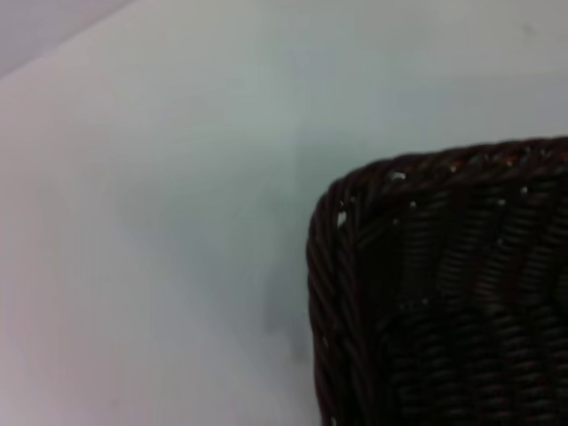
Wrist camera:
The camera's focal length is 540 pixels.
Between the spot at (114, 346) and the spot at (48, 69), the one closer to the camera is the spot at (114, 346).
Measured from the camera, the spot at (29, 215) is 0.380 meters away.
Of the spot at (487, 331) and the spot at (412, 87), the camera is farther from the spot at (412, 87).
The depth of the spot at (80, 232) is 0.373 meters.
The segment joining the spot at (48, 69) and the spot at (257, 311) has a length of 0.258 meters.
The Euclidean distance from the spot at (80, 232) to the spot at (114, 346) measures 0.084 meters.
